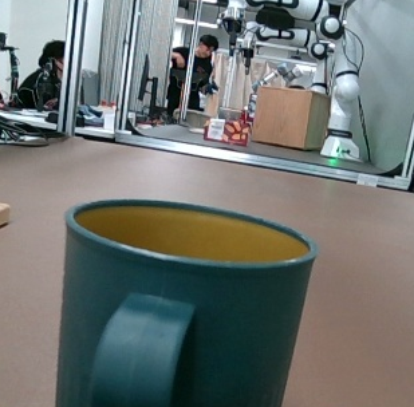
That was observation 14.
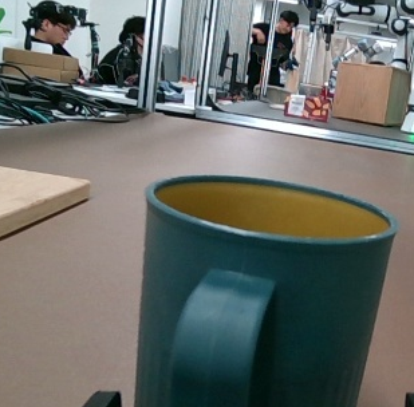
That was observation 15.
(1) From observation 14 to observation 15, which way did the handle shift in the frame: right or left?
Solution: right
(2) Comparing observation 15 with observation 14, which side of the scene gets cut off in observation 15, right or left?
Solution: right
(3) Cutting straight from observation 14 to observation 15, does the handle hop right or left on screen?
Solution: right
